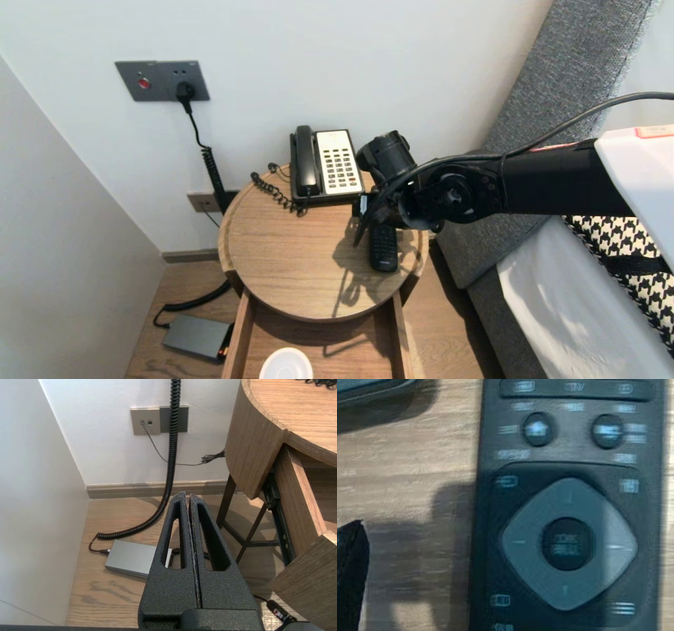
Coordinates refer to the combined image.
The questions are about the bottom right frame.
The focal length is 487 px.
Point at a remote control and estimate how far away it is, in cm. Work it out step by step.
Position in the image: (574, 380)
Edges: (476, 511), (661, 519)
Size in the image = √((661 - 476)² + (519 - 511)²) = 185 px
Physical size ≈ 4.6 cm
Depth = focal length · physical size / size in the image = 487 · 4.6 / 185 = 12.1 cm
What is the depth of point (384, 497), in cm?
14.3
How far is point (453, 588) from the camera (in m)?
0.142
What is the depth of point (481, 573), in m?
0.125
